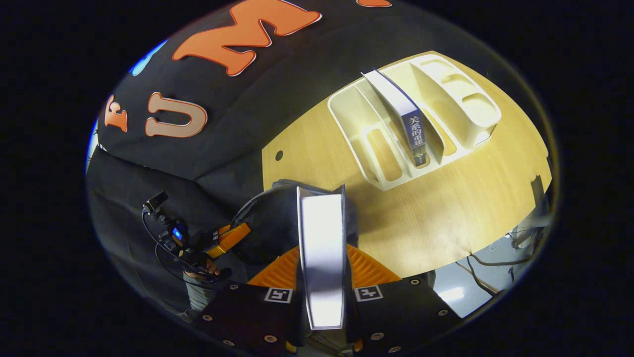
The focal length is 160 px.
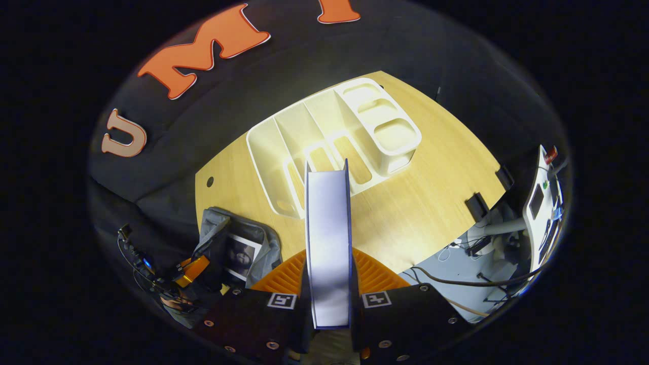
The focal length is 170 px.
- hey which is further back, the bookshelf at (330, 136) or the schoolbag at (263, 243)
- the bookshelf
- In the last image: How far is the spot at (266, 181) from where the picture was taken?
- 34.3 cm
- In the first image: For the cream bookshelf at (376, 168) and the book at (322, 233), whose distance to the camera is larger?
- the cream bookshelf
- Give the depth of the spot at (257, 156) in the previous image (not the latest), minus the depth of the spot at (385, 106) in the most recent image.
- 60.5 cm
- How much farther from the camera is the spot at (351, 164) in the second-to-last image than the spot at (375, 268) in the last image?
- 36.8 cm
